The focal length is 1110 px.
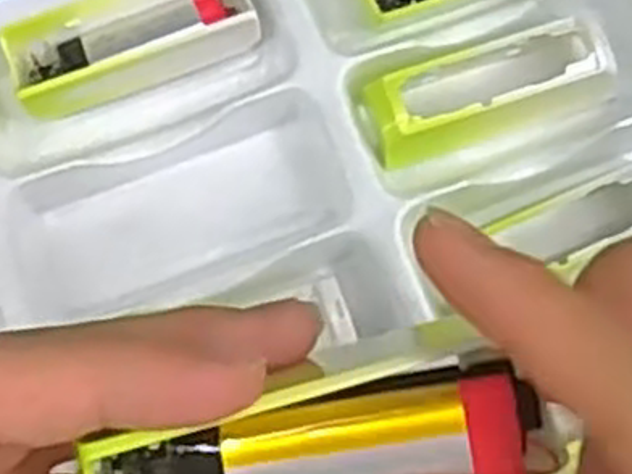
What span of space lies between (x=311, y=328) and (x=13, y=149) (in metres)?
0.20

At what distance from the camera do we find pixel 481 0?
14.22 inches

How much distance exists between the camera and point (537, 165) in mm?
360

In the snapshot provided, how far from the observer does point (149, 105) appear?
14.56 inches

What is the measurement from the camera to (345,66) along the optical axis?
0.35 metres

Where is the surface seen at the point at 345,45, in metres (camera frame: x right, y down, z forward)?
(0.010, -0.065, 0.375)

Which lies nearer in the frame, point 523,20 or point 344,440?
point 344,440

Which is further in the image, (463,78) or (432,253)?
(463,78)

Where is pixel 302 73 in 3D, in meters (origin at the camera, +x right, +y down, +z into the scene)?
(-0.004, -0.052, 0.354)

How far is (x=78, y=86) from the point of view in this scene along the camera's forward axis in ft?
1.16

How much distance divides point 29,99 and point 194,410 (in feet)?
0.67

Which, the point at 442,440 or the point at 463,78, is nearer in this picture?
the point at 442,440

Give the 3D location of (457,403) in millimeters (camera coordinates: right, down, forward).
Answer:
(22, 26, 177)

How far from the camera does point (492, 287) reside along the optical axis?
0.17 m

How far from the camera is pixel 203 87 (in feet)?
1.22

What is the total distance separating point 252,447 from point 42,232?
0.670 feet

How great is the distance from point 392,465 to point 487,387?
19mm

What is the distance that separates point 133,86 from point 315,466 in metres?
0.21

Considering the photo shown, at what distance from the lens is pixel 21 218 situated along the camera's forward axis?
362 mm

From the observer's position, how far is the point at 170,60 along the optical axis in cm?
36.3

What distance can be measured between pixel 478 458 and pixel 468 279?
2.9cm
